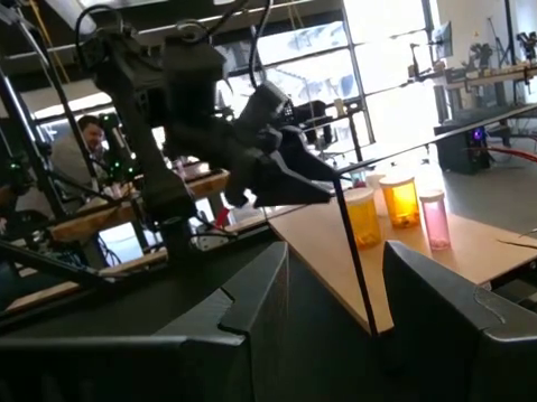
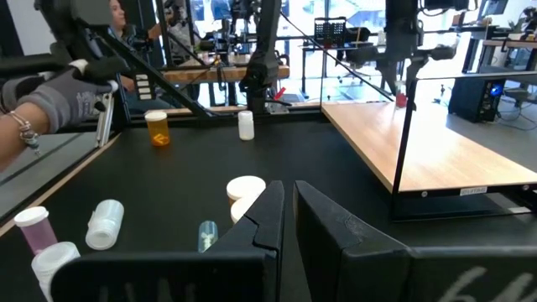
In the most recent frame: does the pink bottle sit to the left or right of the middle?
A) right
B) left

B)

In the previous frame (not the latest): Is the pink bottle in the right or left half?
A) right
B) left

A)

